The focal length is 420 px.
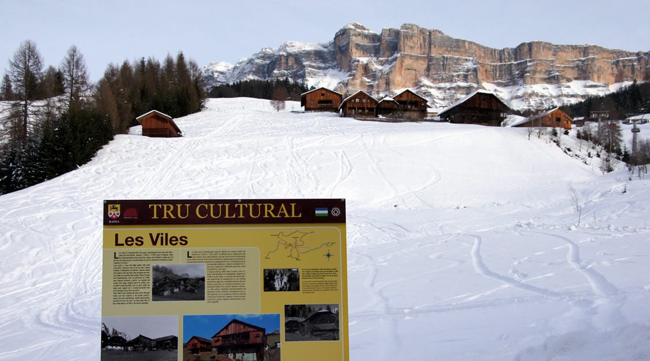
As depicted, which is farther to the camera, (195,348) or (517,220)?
(517,220)

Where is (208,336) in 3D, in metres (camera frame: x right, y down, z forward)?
(-1.15, 1.54, 4.11)

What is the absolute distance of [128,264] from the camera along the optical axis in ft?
13.8

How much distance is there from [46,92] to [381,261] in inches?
1531

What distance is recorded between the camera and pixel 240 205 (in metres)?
4.36

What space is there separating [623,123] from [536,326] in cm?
7970

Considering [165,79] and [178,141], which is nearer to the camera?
[178,141]

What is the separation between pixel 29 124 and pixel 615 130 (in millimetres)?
51668

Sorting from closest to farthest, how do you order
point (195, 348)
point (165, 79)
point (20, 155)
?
point (195, 348) < point (20, 155) < point (165, 79)

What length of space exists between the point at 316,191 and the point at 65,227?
462 inches

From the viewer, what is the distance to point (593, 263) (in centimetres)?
861

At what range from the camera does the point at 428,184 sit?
24.8 metres

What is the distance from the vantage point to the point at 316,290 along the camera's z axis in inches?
167

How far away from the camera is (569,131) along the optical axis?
134ft

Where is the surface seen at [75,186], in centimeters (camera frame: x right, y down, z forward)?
(-1249, 29, 2083)

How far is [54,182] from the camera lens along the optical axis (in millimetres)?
21375

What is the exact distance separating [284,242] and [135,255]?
4.97ft

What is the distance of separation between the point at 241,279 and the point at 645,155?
32.8m

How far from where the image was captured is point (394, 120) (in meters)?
49.8

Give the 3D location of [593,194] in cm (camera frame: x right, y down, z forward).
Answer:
(1313, 71, 2034)

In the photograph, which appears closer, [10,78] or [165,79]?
[10,78]

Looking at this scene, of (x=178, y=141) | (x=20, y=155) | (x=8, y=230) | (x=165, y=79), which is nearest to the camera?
(x=8, y=230)

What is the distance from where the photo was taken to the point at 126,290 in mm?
4145
